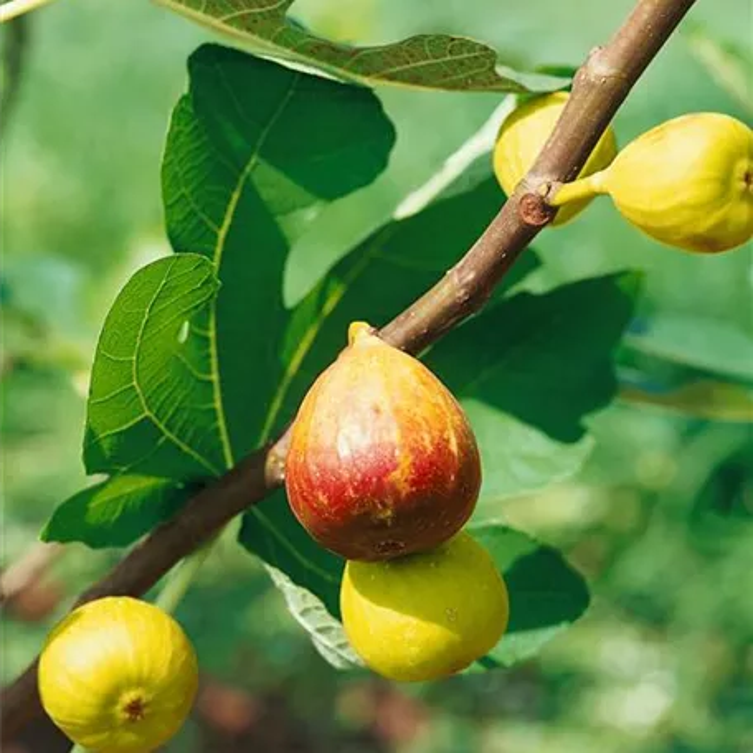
Prompt: What's the distance from my viewpoint to the lobed leaf at 260,203?
Response: About 657 mm.

Prompt: How far away does the fig at 380,454 sit from the point where this was shot?
Response: About 521 mm.

Prompt: What's the distance from my viewpoint to the yellow fig at 425,610?
Response: About 541 mm.

Prompt: Can you estimate how far the yellow fig at 425,610 is from the lobed leaf at 260,203?
Response: About 158 mm.

Prompt: Estimate the camera's range to the spot at pixel 329,50.
Response: About 608 mm.

